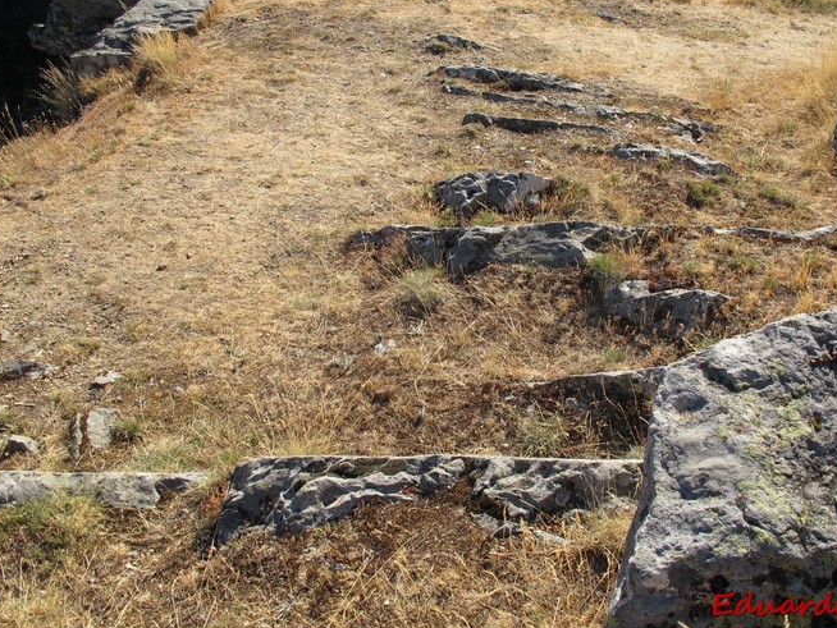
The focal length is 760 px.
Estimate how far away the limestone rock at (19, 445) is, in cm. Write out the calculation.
Endpoints: (4, 446), (39, 445)
True size ≈ 24.4 cm
Size in the image = sqrt((39 - 4)^2 + (446 - 445)^2) = 35 px
Distance from the camera = focal length * true size / size in the image = 760 * 24.4 / 35 = 529.8 cm
